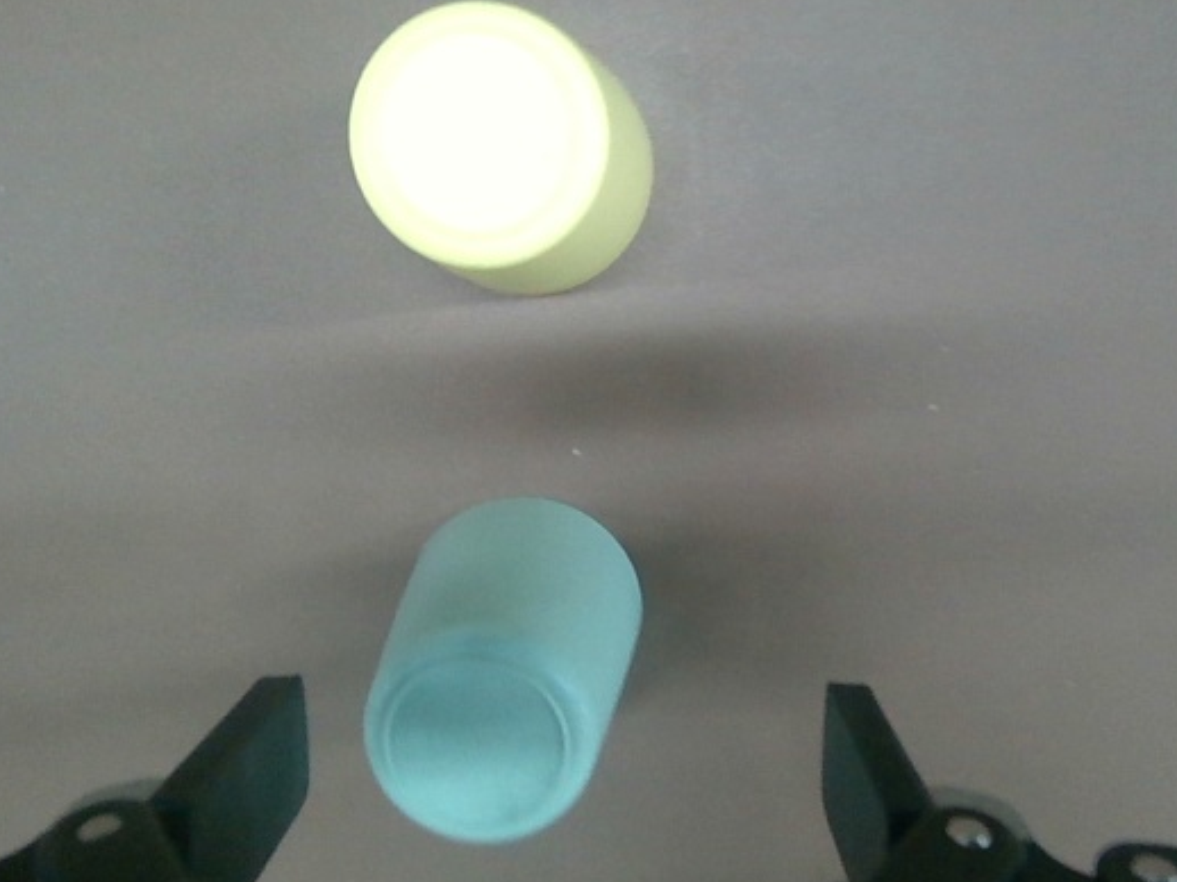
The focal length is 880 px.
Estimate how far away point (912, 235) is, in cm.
27.0
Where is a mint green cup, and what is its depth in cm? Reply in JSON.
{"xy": [519, 619], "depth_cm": 21.4}
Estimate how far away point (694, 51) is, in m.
0.264
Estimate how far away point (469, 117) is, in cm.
18.6
